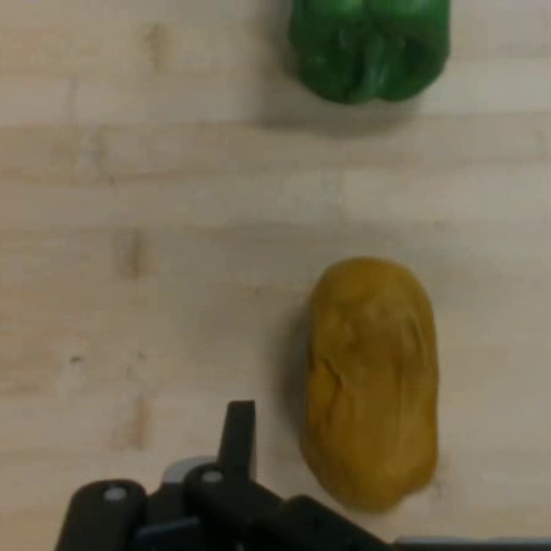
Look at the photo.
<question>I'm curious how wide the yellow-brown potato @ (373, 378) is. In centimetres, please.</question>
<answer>around 4.6 cm</answer>
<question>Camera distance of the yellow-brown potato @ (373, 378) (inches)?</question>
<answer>around 10.0 in</answer>
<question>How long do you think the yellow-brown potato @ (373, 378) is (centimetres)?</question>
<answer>around 9.2 cm</answer>
